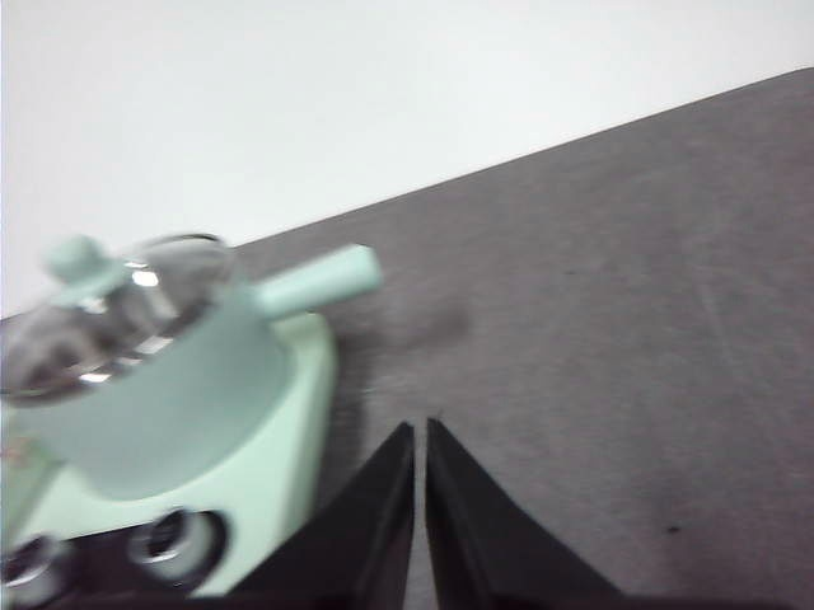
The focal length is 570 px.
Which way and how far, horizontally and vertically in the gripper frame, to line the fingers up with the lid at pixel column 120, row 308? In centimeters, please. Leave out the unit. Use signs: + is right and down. -17.4, 5.2
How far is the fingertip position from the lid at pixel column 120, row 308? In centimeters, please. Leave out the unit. 27.6
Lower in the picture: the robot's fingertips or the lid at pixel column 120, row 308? the robot's fingertips
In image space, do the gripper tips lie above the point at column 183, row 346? no
